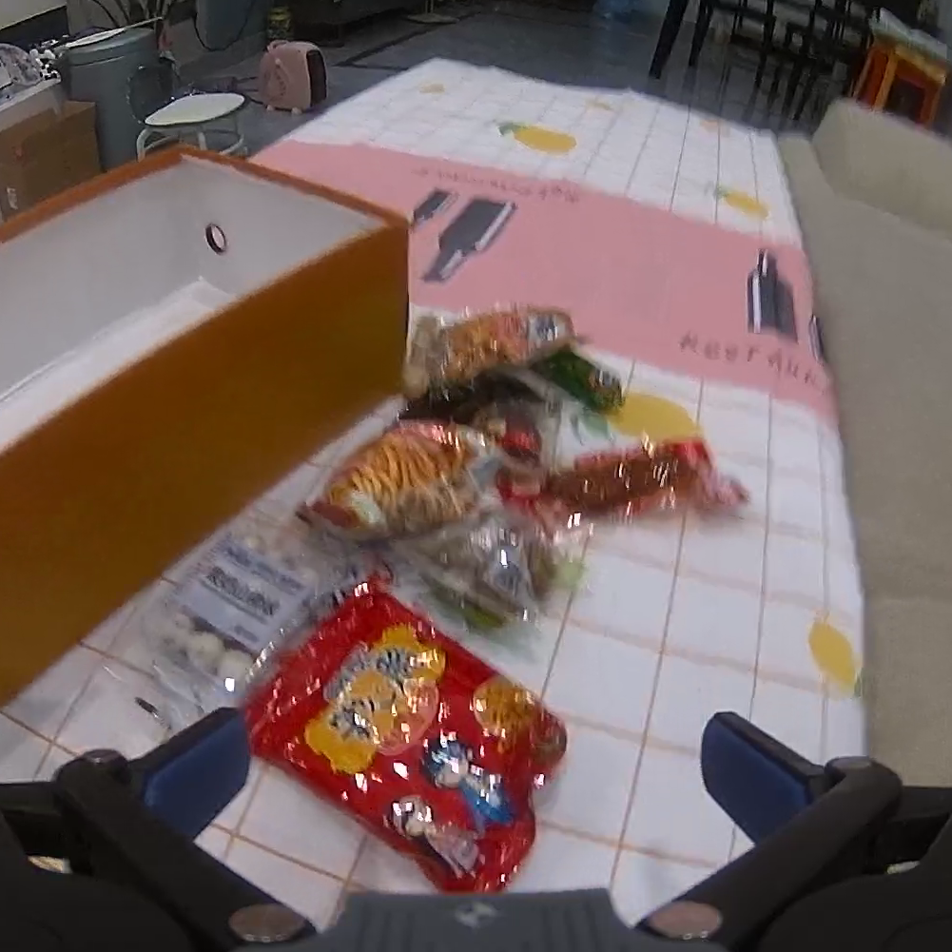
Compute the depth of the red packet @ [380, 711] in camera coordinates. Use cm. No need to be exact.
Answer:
27 centimeters
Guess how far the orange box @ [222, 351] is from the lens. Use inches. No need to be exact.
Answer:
12 inches
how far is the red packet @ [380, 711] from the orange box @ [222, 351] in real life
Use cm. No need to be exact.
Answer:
18 centimeters
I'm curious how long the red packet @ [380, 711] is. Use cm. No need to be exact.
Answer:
12 centimeters
